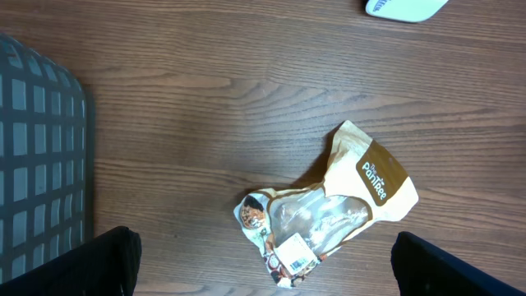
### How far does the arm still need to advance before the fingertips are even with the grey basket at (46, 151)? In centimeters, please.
14.2 cm

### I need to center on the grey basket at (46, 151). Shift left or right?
left

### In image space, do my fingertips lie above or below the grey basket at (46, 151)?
below

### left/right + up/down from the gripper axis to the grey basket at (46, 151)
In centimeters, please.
19.7 cm left, 3.5 cm down

